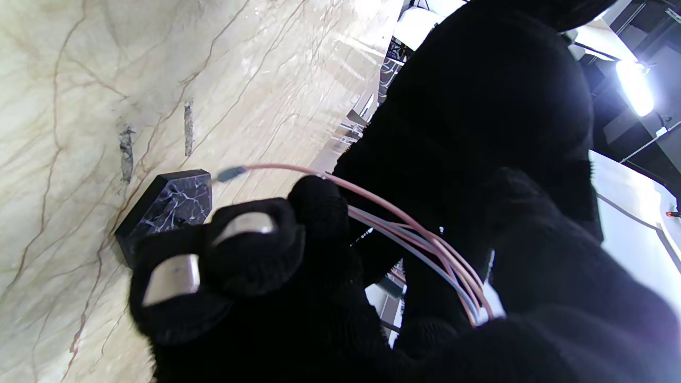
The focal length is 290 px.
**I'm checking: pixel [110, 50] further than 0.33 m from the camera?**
no

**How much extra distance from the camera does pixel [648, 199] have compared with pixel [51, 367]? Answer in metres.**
I'd say 0.862 m.

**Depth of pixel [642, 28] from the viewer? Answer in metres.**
Maybe 2.698 m.

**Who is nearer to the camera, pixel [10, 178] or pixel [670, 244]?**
Pixel [10, 178], it seems.

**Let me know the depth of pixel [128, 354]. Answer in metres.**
Somewhere near 0.303 m.

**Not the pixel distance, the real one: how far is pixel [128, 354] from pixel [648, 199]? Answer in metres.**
Around 1.589 m.

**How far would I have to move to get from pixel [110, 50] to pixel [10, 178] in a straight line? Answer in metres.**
They're about 0.077 m apart.

